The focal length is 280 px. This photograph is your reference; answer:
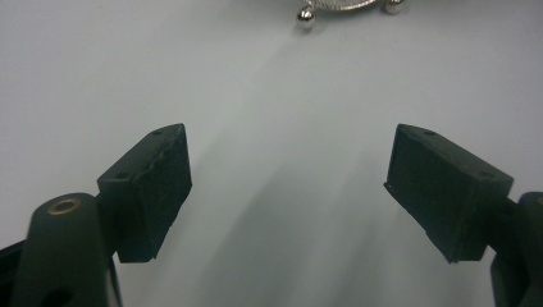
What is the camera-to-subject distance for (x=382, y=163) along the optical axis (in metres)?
0.129

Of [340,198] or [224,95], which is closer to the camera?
[340,198]

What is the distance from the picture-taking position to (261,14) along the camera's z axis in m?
0.203

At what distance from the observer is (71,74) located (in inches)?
7.62

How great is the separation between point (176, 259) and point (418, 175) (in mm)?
99

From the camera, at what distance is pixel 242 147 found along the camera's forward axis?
0.143 m

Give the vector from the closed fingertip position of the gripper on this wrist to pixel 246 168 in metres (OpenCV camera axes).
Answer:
(-0.017, 0.012, 0.029)

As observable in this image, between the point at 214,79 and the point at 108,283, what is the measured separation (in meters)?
0.141

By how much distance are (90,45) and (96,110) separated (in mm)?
74

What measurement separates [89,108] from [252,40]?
0.114 meters

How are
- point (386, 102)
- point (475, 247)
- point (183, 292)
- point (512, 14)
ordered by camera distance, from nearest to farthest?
1. point (475, 247)
2. point (183, 292)
3. point (386, 102)
4. point (512, 14)

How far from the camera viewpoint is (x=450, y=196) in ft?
0.246

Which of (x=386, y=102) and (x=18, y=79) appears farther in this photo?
(x=18, y=79)

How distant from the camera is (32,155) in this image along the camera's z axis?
0.159 m

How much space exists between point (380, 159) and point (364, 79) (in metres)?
0.052

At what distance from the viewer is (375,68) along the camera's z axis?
0.161 m

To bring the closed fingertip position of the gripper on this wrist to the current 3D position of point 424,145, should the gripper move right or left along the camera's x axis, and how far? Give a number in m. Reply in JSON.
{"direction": "right", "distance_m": 0.041}

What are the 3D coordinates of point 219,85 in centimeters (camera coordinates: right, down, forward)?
(-3.2, -4.2, 16.9)

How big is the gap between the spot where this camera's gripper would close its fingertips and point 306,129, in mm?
40

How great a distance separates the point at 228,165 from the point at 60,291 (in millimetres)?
94

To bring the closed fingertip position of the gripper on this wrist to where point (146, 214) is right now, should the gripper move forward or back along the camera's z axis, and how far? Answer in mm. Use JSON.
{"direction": "back", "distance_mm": 36}

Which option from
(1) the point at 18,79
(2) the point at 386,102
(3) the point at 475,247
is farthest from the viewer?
(1) the point at 18,79

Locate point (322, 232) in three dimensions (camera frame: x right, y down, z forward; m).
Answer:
(0.021, 0.033, 0.116)

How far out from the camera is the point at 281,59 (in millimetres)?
174

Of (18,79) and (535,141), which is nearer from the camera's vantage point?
(535,141)

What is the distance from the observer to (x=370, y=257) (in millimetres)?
108

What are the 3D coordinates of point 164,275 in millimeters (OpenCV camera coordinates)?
(-44, 51, 115)
